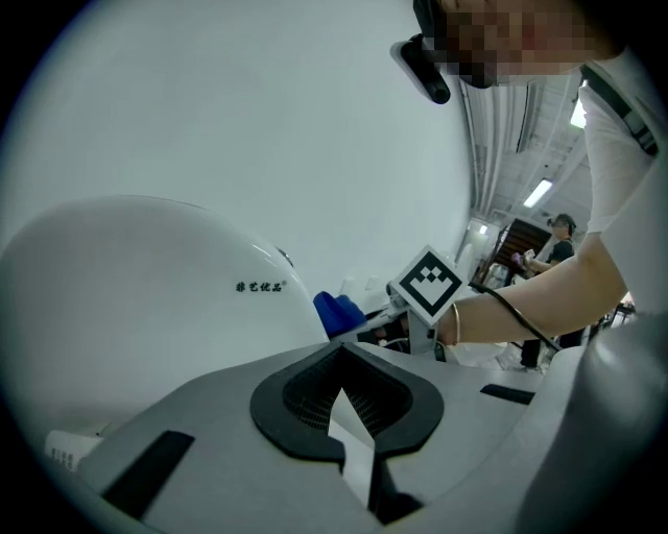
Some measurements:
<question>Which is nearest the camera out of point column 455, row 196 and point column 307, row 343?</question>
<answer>point column 307, row 343</answer>
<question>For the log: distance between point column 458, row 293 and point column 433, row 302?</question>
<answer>3.1 cm</answer>
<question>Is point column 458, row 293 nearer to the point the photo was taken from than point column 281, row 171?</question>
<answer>yes</answer>
